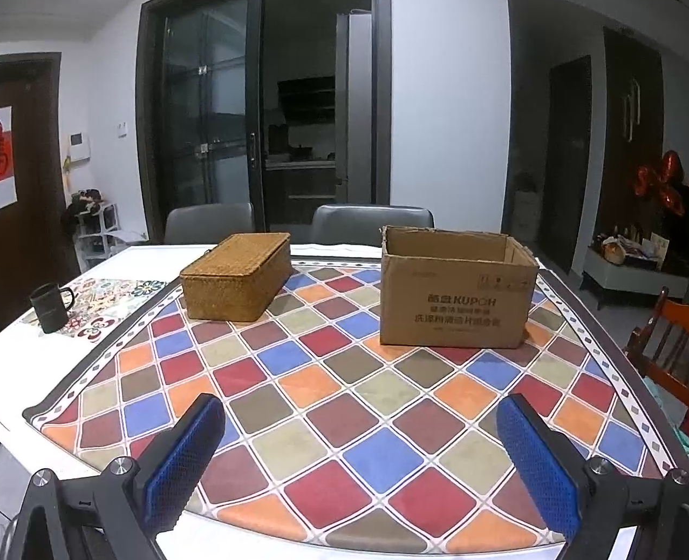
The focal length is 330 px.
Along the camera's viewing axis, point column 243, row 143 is 68.6 in out.
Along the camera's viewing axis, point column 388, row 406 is 15.3 in out.
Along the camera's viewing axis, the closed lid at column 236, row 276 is 21.5 in out.
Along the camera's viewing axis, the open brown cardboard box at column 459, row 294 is 17.8 in out.
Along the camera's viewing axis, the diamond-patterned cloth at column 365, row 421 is 14.4 in out.
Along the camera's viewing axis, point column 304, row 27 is 116.1 in out.
